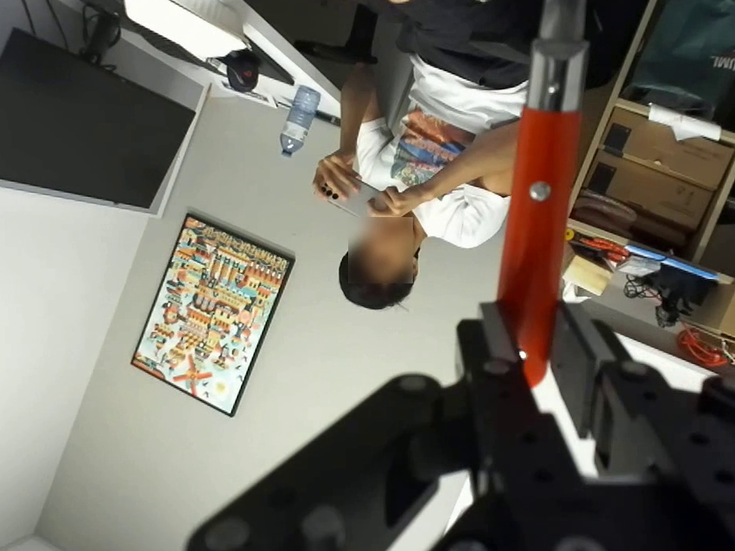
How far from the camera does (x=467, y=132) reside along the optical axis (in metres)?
1.59

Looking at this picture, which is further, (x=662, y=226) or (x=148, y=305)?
(x=148, y=305)

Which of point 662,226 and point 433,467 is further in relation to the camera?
point 662,226

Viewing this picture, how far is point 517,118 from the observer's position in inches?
57.92

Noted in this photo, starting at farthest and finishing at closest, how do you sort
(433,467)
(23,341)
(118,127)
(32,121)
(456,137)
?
(23,341) → (118,127) → (32,121) → (456,137) → (433,467)

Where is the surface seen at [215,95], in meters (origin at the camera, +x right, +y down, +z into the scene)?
(-0.692, -0.829, 2.733)

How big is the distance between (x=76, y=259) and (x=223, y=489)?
122.0 cm

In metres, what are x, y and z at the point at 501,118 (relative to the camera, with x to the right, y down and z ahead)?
(0.356, -0.416, 1.507)

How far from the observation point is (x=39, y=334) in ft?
8.37

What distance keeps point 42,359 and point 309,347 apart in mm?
1142

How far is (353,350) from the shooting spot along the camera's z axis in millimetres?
2528

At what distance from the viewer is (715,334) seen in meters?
1.54

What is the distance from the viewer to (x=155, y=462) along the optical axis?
290.1 cm

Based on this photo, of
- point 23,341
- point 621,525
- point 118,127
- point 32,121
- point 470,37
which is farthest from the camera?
point 23,341

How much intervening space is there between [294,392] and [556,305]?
100.86 inches

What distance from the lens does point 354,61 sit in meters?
1.65

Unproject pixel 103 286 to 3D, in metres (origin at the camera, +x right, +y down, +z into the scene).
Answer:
(-1.188, 0.048, 2.754)

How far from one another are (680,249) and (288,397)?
1.74 m

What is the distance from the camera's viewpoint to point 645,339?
1.98 m

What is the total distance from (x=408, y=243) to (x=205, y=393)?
1567 mm

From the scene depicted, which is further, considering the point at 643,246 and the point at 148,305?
the point at 148,305

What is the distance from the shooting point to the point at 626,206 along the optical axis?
172.7 cm

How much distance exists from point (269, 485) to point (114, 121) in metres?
2.21
